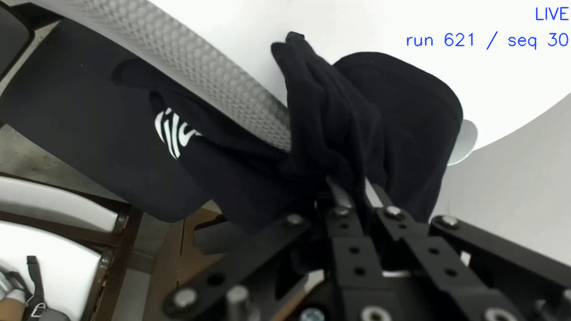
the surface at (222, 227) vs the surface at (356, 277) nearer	The surface at (356, 277)
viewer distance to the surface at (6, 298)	779 mm
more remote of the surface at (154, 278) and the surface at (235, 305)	The surface at (154, 278)
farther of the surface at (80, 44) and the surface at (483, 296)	The surface at (80, 44)
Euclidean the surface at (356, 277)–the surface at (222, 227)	680 mm
